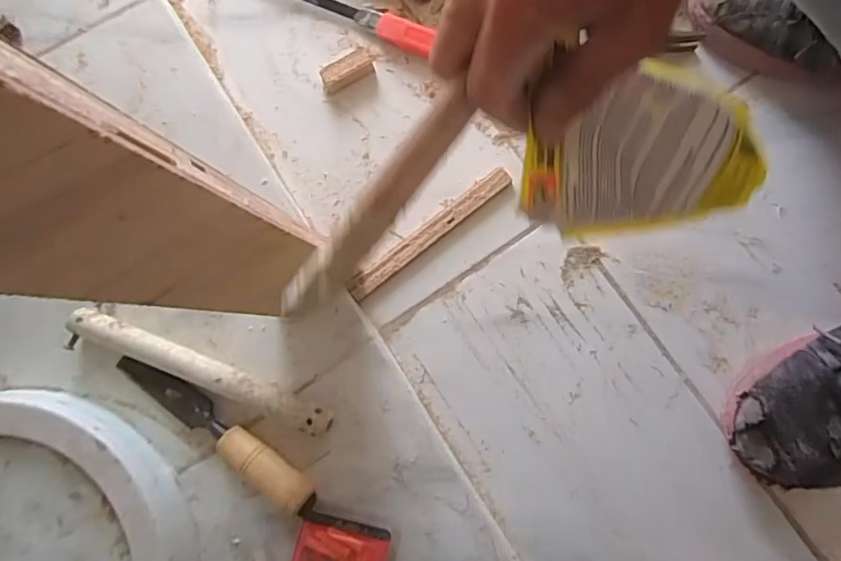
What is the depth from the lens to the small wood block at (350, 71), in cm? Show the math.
Edges: (322, 84), (372, 56)
Real size across the line of sight ~ 5.8 cm
Size in the image = sqrt((372 - 322)**2 + (84 - 56)**2) = 57 px
Focal length ~ 490 px
Depth = focal length * real size / size in the image = 490 * 5.8 / 57 = 49.9 cm
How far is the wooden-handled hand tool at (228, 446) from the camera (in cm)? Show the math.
Edges: (128, 357), (311, 509)
Real size across the line of sight ~ 18.7 cm
Size in the image = sqrt((311 - 128)**2 + (509 - 357)**2) = 238 px
Depth = focal length * real size / size in the image = 490 * 18.7 / 238 = 38.5 cm
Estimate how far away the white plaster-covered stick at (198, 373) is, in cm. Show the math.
Edges: (70, 316), (331, 426)
Real size across the line of sight ~ 23.0 cm
Size in the image = sqrt((331 - 70)**2 + (426 - 316)**2) = 283 px
Depth = focal length * real size / size in the image = 490 * 23.0 / 283 = 39.8 cm
